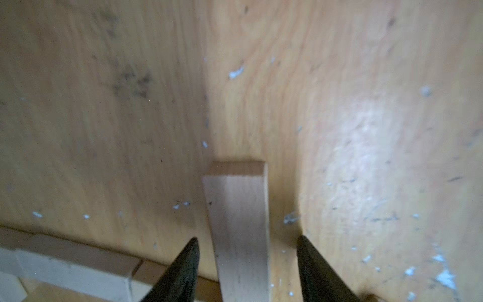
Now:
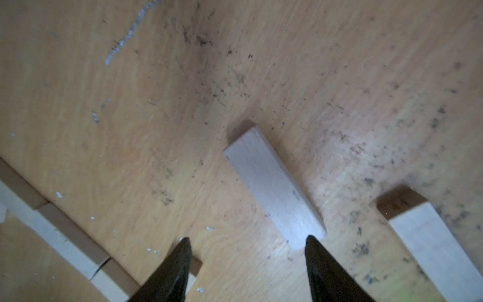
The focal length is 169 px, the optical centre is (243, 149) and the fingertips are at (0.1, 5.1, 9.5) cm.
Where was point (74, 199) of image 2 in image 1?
[53, 206]
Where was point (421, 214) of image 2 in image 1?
out of view
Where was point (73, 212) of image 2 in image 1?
[64, 226]
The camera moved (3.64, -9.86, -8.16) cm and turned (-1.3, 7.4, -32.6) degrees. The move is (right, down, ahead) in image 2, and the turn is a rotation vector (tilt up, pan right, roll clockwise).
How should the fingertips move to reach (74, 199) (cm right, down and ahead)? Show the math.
In image 1: (53, 206)
Lens distortion: small
Without the rotation = (53, 206) rotated by (1.3, -7.4, 32.6) degrees = (-5, 74)
Disparity in y = 74 - 199 = -125 px
Pixels from centre = 74 - 149 = -75 px
Depth = (focal length * move down - pixels from centre * move ahead) / disparity = (169 * (-9.86) - (-75) * (-8.16)) / (-125) = (-1666.34 - 612) / (-125) = -2278.34 / (-125) = 18.2 cm
Right of the camera ≈ -18.3 cm
Down from the camera ≈ 5.0 cm
From the fingertips = (right, down, depth) - fingertips = (-18.3, 5.0, 18.2) - (0.1, 5.1, 9.5) = (-18.4, -0.1, 8.7) cm
Between the fingers? no
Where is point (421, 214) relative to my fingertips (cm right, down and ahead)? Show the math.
In image 1: out of view, so can't triangulate
Estimated depth ≈ 10.1 cm
Right of the camera ≈ 10.7 cm
Down from the camera ≈ 3.6 cm
From the fingertips = (right, down, depth) - fingertips = (10.7, 3.6, 10.1) - (0.1, 5.1, 9.5) = (10.6, -1.5, 0.6) cm
Between the fingers? no
